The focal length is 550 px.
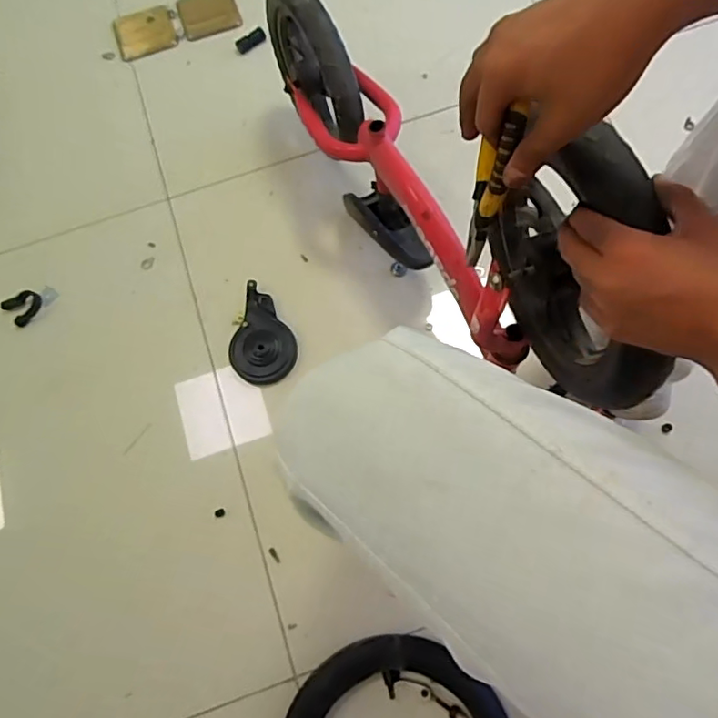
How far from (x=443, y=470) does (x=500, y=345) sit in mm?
422

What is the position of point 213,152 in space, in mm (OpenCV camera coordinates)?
(-265, -377, 999)

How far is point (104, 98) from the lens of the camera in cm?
106.5

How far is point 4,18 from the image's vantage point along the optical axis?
1119mm

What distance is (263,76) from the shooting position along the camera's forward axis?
3.359ft

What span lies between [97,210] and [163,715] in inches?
31.86

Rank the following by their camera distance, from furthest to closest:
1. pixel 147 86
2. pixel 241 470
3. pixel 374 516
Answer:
pixel 147 86, pixel 241 470, pixel 374 516

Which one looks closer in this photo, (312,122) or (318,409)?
(318,409)

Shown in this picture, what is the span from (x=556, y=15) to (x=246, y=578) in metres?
0.746

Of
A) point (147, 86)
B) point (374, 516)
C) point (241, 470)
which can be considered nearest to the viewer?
point (374, 516)

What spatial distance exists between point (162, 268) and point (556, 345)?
27.20 inches

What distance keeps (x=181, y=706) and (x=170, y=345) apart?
1.692 feet

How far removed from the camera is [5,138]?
1.071 meters

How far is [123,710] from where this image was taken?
2.432 feet

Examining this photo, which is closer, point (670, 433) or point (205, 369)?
point (670, 433)

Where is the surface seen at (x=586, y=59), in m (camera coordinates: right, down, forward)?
(0.116, -0.153, 0.277)

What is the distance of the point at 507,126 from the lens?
0.338m

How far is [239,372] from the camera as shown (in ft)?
2.856

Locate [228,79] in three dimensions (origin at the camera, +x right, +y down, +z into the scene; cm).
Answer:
(-24.8, -53.2, 104.0)

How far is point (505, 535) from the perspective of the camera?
0.772 ft

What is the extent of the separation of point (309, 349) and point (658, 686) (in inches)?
28.27

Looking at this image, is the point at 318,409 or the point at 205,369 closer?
the point at 318,409

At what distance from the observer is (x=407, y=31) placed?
1.085 meters
